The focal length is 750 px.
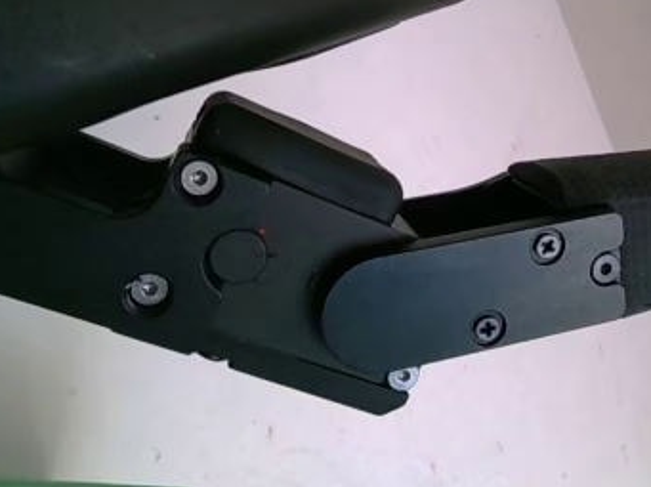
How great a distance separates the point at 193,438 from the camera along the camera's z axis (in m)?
0.21

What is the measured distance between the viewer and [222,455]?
21.5 centimetres

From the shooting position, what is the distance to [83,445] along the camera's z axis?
18.3cm

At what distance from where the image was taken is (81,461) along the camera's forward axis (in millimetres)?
182

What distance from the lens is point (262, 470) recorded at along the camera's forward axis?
0.745 ft

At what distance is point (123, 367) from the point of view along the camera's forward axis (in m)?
0.19
